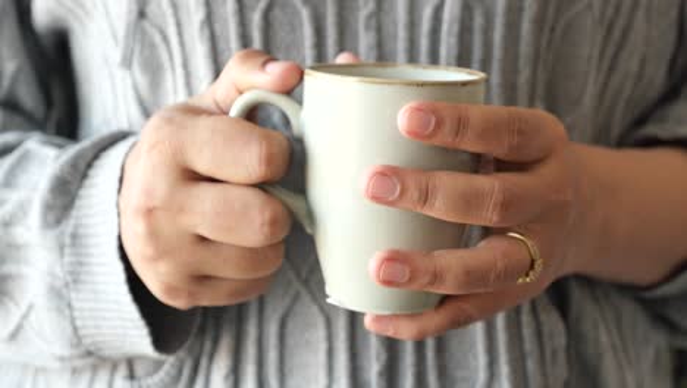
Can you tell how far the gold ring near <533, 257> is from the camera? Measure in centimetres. 49.8 cm
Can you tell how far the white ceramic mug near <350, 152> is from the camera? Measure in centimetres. 46.0 cm
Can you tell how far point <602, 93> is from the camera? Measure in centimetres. 62.4 cm
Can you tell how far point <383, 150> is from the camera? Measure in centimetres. 45.7 cm
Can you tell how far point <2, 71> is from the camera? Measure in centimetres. 63.9 cm
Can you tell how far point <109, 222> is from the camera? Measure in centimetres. 53.9 cm
